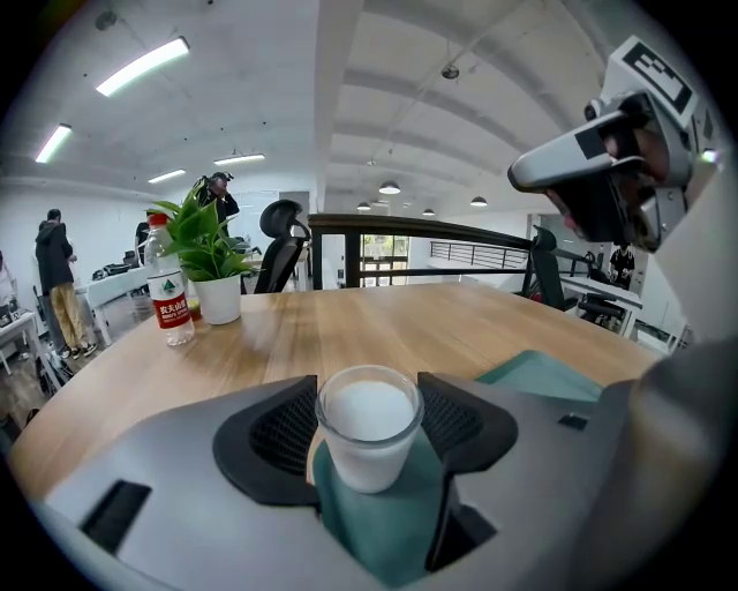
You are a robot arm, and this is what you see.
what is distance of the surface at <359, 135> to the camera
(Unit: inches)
137.9 inches.
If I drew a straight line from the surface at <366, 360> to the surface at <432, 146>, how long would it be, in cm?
580.6 centimeters.
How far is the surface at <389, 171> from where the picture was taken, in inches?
212.4 inches.
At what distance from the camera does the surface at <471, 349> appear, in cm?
26.6 centimeters.
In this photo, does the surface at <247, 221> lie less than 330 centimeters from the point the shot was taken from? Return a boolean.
False
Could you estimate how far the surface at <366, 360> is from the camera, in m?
0.242 meters.
